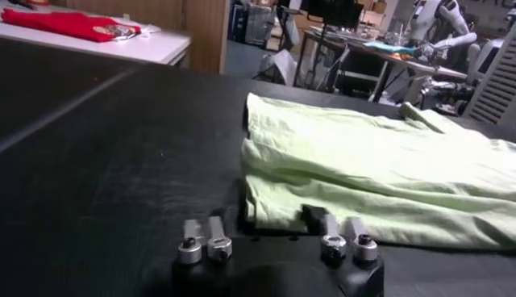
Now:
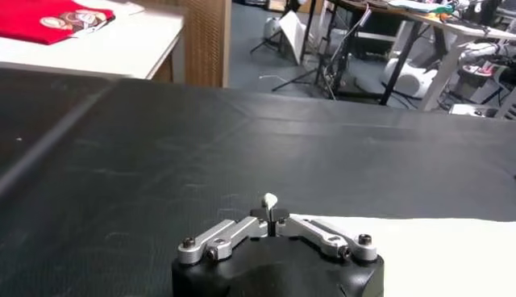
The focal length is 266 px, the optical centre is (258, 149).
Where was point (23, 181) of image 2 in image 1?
[102, 92]
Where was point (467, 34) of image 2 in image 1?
[420, 69]
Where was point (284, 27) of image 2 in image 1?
[277, 62]
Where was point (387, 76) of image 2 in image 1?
hidden
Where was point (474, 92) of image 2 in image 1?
hidden
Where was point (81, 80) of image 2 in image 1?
[123, 60]
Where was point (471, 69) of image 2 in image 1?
[442, 107]
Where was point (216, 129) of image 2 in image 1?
[208, 88]
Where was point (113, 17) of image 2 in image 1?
[139, 32]
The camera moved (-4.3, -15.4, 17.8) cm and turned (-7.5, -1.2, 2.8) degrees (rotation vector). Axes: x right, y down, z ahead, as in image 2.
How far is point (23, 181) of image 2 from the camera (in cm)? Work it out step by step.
Same point in image 1: (102, 92)
Lens distortion: small
With the camera's turn undone = (102, 92) rotated by (7.5, 1.2, -2.8) degrees = (101, 63)
Shift in y = 63 - 181 = -118 px
Pixels from centre = 63 - 149 = -86 px
Depth = (focal length × move down - pixels from centre × move ahead) / shift = (266 × (-15.4) - (-86) × 17.8) / (-118) = (-4096.4 - (-1530.8)) / (-118) = -2565.6 / (-118) = 21.7 cm
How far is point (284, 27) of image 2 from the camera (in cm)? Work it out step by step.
Same point in image 1: (277, 62)
Lens distortion: small
With the camera's turn undone = (277, 62) rotated by (7.5, 1.2, -2.8) degrees = (278, 20)
Shift in y = 20 - 27 = -7 px, too small to triangulate
Depth by eye ≈ 273.7 cm
